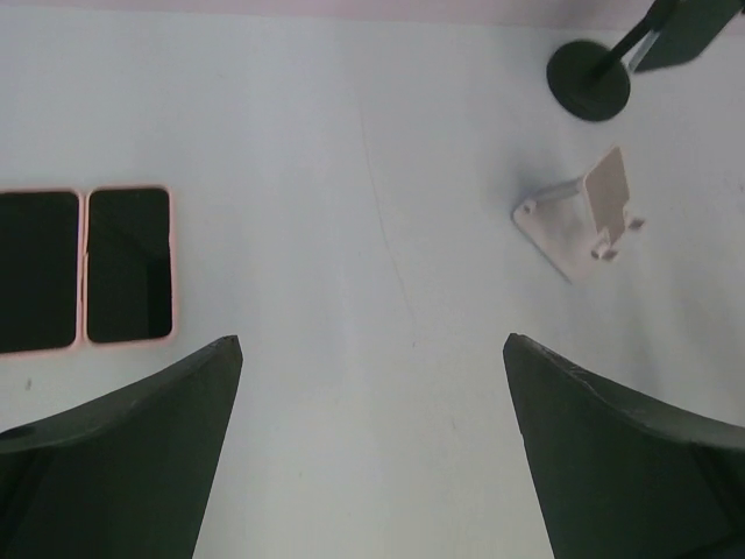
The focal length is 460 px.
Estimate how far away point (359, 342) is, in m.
0.445
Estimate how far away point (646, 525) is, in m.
0.071
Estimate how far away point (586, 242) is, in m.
0.526
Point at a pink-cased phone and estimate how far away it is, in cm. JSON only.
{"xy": [132, 266], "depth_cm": 40.7}
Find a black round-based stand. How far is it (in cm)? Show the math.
Pixel: (588, 79)
Edges: (558, 50), (619, 111)
Span in the image = √((619 − 558)² + (111 − 50)²) = 86 px
True span ≈ 10.9 cm
Distance = focal length × true span ÷ span in the image = 460 × 10.9 ÷ 86 = 58.3 cm
